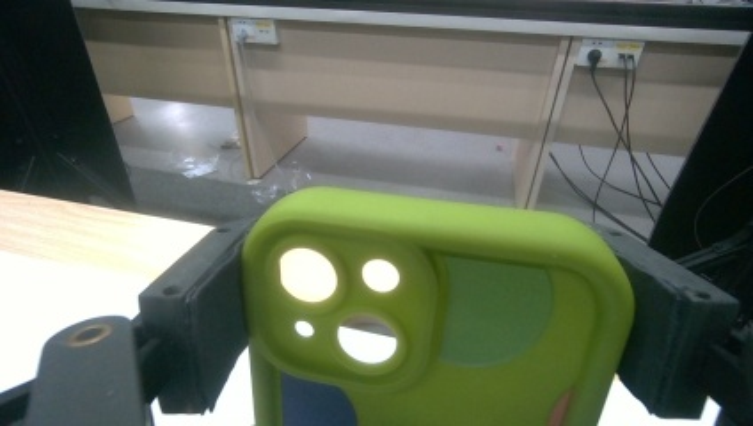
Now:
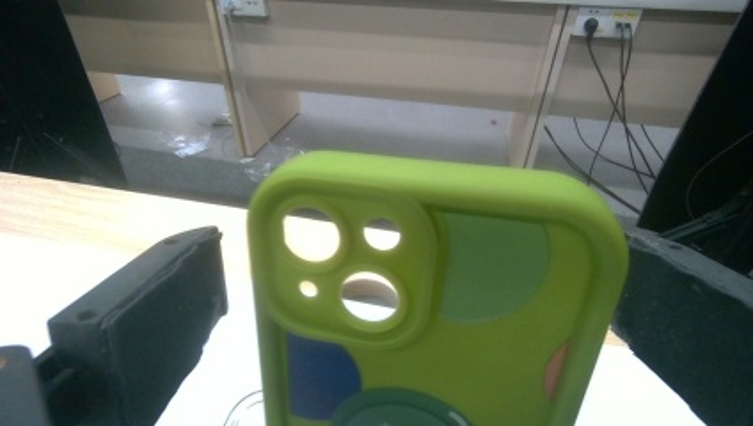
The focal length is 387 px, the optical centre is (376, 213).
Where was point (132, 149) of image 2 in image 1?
[142, 170]
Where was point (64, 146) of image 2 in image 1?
[76, 166]
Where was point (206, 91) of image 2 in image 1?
[217, 114]
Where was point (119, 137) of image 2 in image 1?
[130, 158]
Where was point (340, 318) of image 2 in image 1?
[336, 360]
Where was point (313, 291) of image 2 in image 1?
[309, 332]
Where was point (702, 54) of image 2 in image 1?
[705, 85]
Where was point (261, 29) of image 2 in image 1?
[272, 56]
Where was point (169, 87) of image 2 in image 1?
[181, 110]
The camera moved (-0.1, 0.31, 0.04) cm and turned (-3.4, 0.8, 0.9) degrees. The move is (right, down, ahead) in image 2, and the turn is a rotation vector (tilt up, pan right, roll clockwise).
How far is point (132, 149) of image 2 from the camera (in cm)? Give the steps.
Match in image 1: (142, 170)
Lens distortion: small
With the camera's turn undone = (142, 170) rotated by (3.4, -0.8, -0.9) degrees = (132, 150)
Disparity in y = 150 - 149 = 1 px, too small to triangulate
Depth ≈ 178.8 cm
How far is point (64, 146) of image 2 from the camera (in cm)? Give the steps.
Match in image 1: (76, 166)
Lens distortion: small
With the camera's turn undone = (76, 166) rotated by (3.4, -0.8, -0.9) degrees = (64, 147)
Disparity in y = 147 - 146 = 1 px, too small to triangulate
Depth ≈ 122.7 cm
